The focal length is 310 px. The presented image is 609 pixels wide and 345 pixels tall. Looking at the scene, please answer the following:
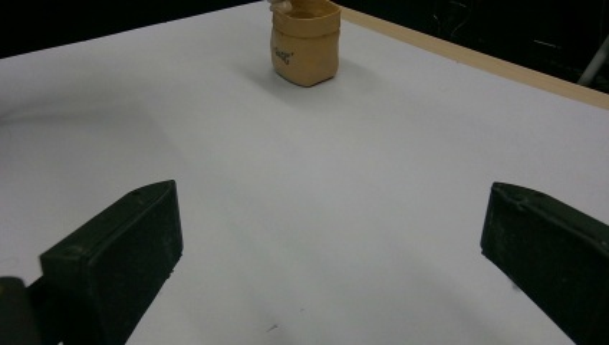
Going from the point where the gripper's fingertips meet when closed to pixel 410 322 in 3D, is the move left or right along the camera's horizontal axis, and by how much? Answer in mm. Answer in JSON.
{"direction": "right", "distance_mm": 50}

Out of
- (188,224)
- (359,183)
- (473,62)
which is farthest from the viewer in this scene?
(473,62)

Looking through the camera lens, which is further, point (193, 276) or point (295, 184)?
point (295, 184)

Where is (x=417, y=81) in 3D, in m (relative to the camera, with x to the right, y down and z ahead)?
(0.134, -0.108, 0.370)

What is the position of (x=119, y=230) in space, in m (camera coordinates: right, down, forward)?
(-0.038, 0.012, 0.064)

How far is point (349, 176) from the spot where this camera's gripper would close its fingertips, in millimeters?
147

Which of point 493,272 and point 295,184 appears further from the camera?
point 295,184

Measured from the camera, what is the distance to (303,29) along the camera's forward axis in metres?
0.315

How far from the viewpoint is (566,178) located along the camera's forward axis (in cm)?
24.8

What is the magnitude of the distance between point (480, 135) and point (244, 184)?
221 mm

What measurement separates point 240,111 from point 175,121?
66 mm

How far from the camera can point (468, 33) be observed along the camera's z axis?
1.733 meters

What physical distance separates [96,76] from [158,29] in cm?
16.9

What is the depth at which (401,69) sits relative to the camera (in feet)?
1.281

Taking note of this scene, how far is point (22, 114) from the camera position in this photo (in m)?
0.334

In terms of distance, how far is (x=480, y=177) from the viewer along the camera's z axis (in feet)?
0.824

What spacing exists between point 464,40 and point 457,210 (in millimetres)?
1906

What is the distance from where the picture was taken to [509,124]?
0.993ft

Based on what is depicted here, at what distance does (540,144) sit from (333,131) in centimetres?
18.7

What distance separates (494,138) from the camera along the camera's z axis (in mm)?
287

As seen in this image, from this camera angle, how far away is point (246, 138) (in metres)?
0.295

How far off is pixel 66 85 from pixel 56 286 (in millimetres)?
424

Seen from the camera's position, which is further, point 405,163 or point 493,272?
point 405,163

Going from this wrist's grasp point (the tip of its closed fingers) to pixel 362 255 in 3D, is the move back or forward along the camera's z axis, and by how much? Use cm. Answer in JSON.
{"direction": "forward", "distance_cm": 9.0}

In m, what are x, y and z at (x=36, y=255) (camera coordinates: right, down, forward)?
(-0.179, 0.056, 0.207)

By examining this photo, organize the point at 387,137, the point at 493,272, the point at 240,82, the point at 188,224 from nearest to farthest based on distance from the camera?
1. the point at 493,272
2. the point at 188,224
3. the point at 387,137
4. the point at 240,82

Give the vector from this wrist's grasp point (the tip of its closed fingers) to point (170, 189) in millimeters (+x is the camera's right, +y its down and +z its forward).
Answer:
(-45, -2, -28)
